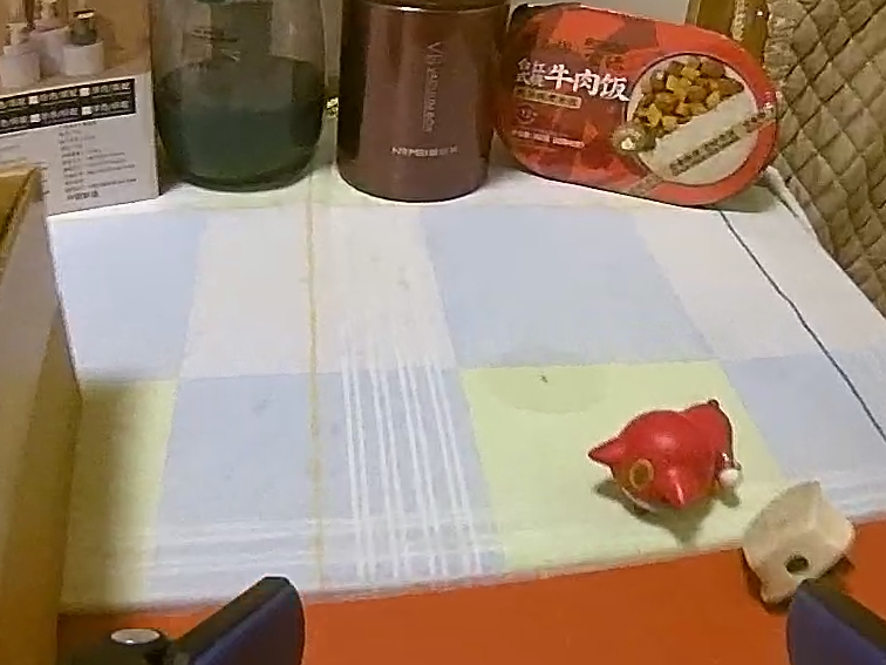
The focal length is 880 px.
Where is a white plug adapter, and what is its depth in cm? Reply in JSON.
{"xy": [796, 542], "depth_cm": 34.5}
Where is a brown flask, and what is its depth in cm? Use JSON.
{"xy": [424, 56], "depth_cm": 53.5}
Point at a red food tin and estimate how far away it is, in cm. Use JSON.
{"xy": [640, 101], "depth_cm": 60.9}
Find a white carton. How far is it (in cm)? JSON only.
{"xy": [56, 60], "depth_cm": 45.6}
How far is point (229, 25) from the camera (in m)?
0.499
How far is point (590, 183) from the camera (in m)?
0.637
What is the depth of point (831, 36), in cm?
68.2
